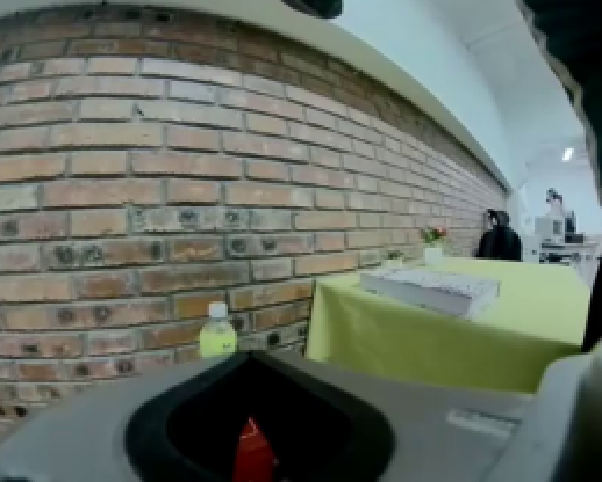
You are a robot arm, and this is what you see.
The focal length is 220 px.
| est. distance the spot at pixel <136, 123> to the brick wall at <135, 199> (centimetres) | 15.8 |
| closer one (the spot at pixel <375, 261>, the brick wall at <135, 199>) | brick wall at <135, 199> |
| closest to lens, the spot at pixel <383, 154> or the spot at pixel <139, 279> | spot at pixel <139, 279> |
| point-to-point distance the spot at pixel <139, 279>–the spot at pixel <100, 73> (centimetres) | 44.3 |
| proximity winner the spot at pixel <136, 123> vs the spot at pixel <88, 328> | spot at pixel <88, 328> |
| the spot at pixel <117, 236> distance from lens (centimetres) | 31.0 |
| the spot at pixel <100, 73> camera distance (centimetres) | 26.5 |
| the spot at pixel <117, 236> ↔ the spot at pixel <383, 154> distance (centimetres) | 83.7 |
